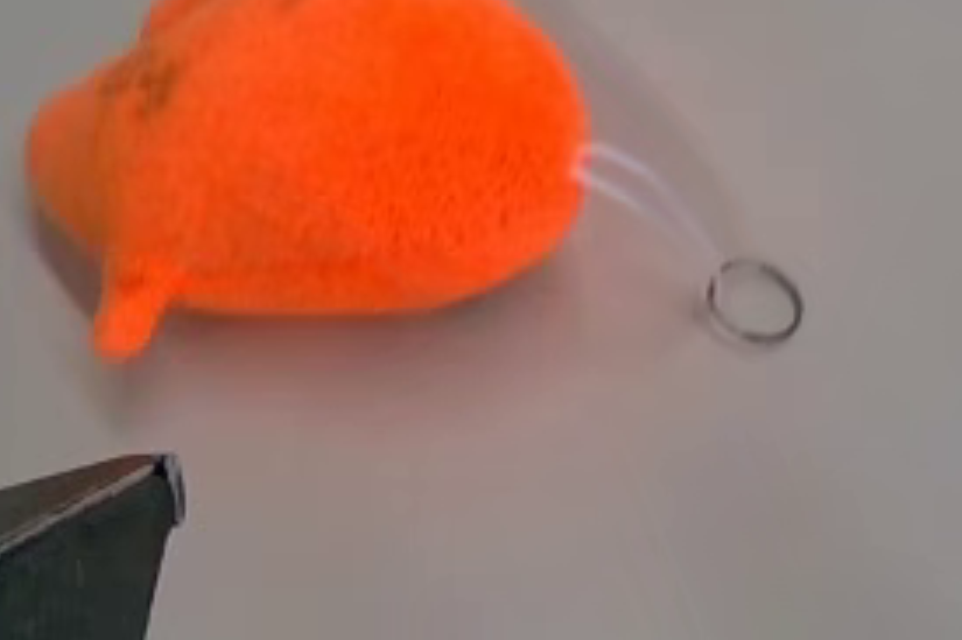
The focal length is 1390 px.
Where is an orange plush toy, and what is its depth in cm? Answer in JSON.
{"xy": [337, 134], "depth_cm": 20.9}
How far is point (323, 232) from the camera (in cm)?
21.0
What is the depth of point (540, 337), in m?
0.253
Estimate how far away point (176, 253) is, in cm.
21.5
